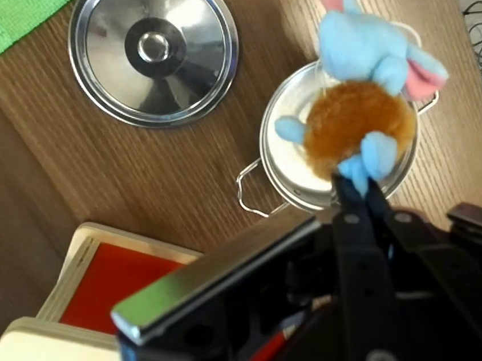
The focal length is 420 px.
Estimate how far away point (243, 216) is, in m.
0.29
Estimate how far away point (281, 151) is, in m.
0.26
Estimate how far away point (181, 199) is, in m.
0.28
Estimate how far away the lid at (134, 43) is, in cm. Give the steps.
True size ≈ 9.8 cm
Edges: (69, 43), (237, 43)
Apparent size = 237 − 69 = 168 px
Depth = focal length × true size / apparent size = 420 × 9.8 / 168 = 24.5 cm
